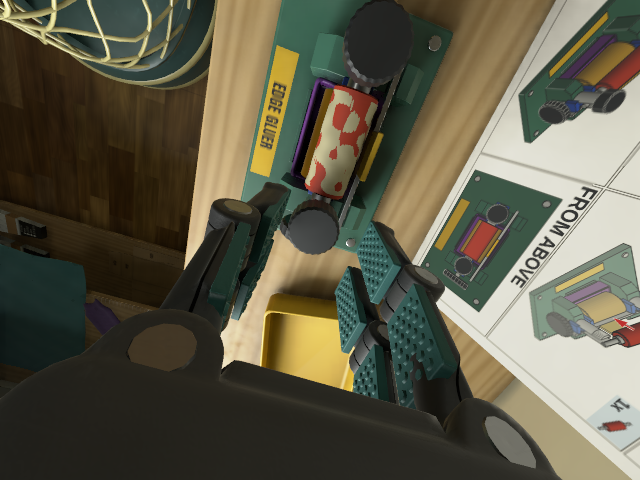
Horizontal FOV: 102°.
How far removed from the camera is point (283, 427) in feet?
0.099

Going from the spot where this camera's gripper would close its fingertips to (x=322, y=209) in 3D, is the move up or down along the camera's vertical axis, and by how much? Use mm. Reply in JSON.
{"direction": "up", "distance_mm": 28}

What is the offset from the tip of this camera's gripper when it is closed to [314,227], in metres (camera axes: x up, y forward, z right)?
(0.018, 0.028, 0.000)

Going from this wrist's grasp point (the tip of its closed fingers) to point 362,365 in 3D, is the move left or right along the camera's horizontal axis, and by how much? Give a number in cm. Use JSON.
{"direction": "right", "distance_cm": 2.0}

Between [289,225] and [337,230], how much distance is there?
0.029 m

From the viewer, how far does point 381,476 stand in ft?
0.097

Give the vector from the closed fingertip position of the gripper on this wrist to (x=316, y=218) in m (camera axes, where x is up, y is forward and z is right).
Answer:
(0.023, 0.026, 0.001)

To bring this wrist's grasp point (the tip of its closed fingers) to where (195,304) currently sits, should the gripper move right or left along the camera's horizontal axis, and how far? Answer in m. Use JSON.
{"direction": "left", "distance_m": 0.021}

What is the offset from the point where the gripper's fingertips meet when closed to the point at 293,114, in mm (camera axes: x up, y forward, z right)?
(116, 90, -19)

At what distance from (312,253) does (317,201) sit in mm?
33

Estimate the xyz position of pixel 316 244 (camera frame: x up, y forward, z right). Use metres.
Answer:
(-0.003, 0.162, -0.002)

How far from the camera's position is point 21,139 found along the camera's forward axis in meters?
1.009

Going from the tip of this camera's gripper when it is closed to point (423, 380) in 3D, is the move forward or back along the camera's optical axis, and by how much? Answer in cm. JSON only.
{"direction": "back", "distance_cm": 6.8}

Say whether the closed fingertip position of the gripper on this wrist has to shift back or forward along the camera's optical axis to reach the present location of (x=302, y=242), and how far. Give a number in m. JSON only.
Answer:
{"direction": "forward", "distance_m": 0.033}

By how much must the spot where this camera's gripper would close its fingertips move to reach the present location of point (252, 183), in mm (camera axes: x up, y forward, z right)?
(63, 115, -61)

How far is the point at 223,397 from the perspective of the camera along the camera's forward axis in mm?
31

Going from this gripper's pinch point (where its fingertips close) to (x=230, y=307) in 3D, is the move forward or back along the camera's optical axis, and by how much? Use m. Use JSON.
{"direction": "back", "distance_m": 0.031}

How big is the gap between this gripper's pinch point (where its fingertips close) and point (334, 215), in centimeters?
4.1

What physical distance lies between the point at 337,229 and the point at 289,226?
2.9 centimetres

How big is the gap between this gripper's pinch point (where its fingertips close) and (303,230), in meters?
0.034
